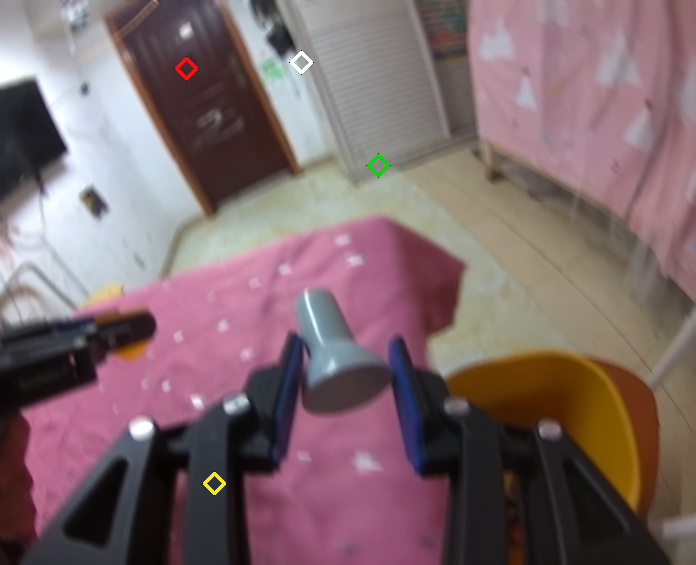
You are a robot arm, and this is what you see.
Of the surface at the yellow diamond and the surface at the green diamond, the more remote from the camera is the surface at the green diamond.
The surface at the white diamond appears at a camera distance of 156 centimeters.
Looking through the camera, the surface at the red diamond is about 178 centimeters away.
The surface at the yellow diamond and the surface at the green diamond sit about 213 centimeters from each other.
